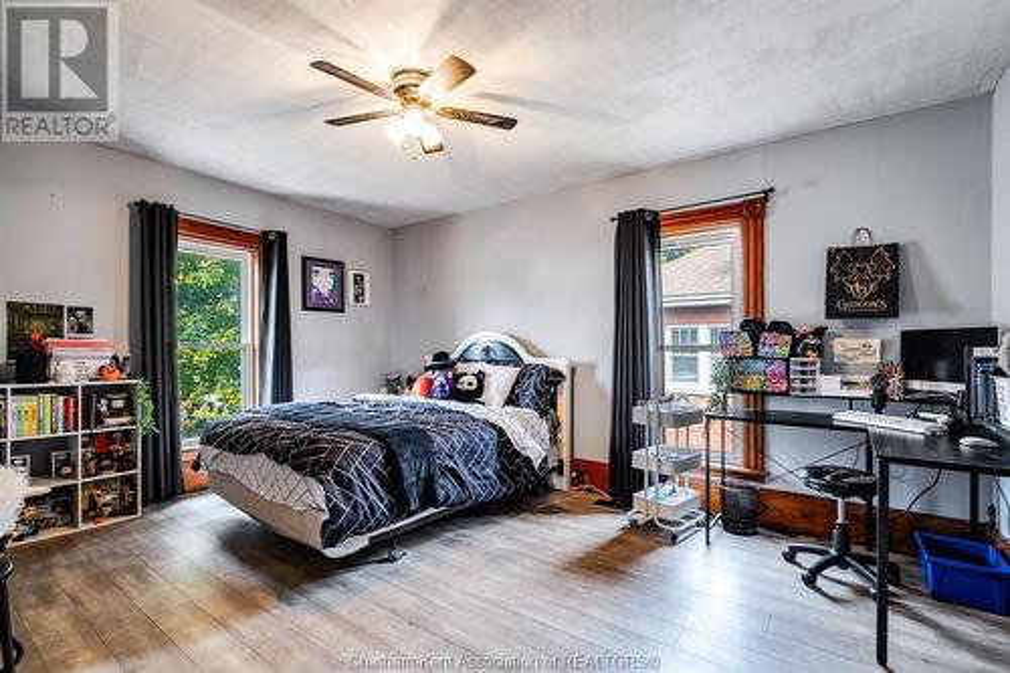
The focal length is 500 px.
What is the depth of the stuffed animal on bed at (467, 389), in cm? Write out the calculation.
Endpoints: (469, 372), (469, 402)
Physical size ≈ 25.9 cm
Size in the image = 402 − 372 = 30 px
Distance = focal length × physical size ÷ size in the image = 500 × 25.9 ÷ 30 = 431.7 cm
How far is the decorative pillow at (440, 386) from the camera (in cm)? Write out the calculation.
Endpoints: (440, 370), (440, 399)
Physical size ≈ 25.7 cm
Size in the image = 399 − 370 = 29 px
Distance = focal length × physical size ÷ size in the image = 500 × 25.7 ÷ 29 = 443.1 cm
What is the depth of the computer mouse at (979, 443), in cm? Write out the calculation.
Endpoints: (959, 443), (997, 443)
Physical size ≈ 15.3 cm
Size in the image = 997 − 959 = 38 px
Distance = focal length × physical size ÷ size in the image = 500 × 15.3 ÷ 38 = 201.3 cm
